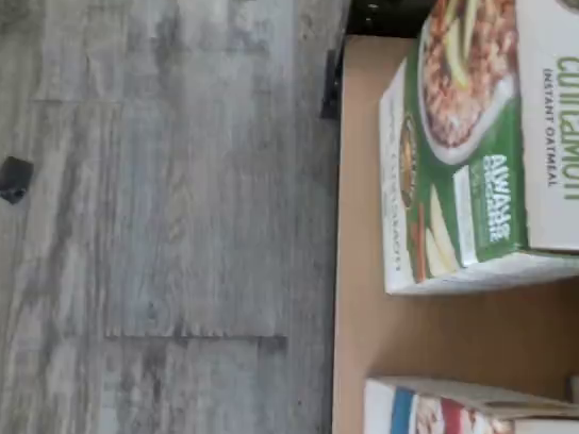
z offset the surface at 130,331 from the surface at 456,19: 8.2 inches
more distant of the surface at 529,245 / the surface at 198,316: The surface at 198,316
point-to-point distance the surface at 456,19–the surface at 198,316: 11.5 inches
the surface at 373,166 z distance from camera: 16.3 inches
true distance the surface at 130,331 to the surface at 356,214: 7.4 inches
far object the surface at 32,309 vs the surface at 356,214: The surface at 32,309
